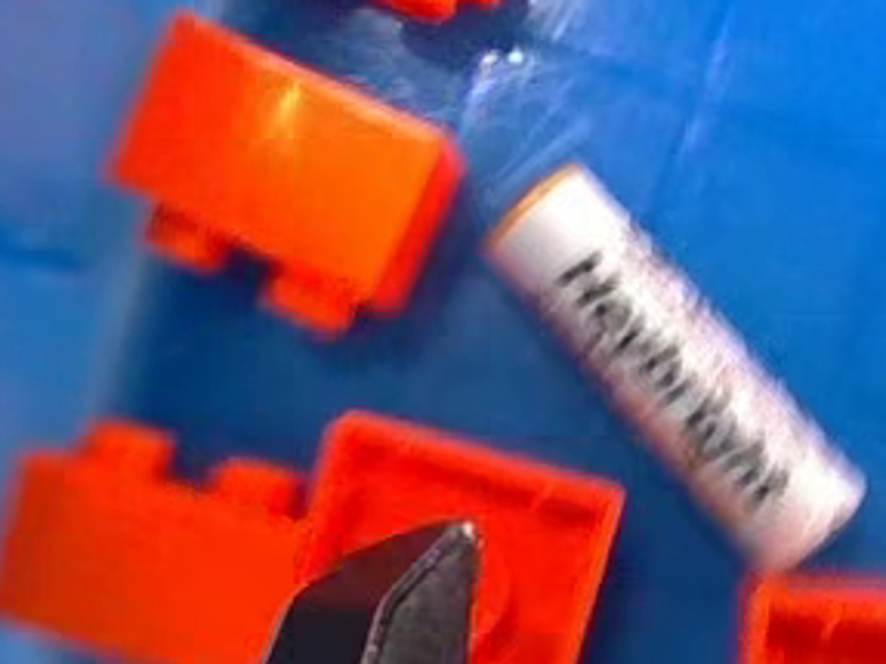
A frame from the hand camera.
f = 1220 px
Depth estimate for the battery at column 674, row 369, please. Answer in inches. From the viewpoint of this photo, the battery at column 674, row 369 is 5 inches away.
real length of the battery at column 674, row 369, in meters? Tip to tip, the battery at column 674, row 369 measures about 0.05 meters.
